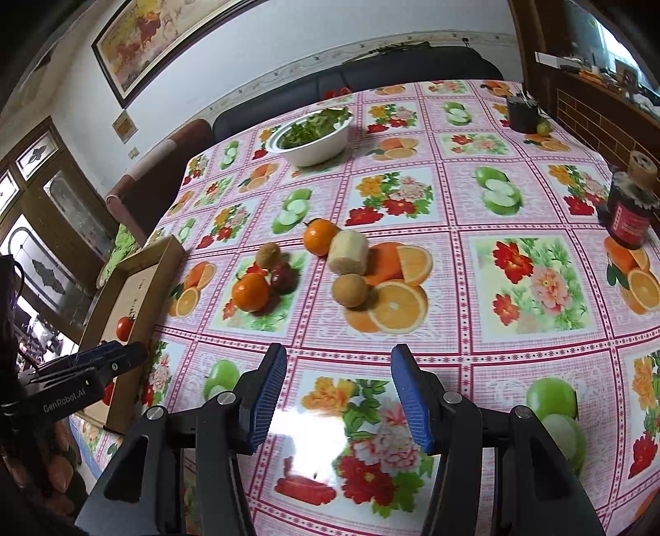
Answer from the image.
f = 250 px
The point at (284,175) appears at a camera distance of 38.7 centimetres.
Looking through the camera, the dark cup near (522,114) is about 24.7 centimetres away.
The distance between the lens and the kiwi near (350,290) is 18.1 centimetres.
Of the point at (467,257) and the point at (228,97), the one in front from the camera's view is the point at (467,257).
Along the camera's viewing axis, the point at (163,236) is 43.7 centimetres out.
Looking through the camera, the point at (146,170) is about 106.9 centimetres away.
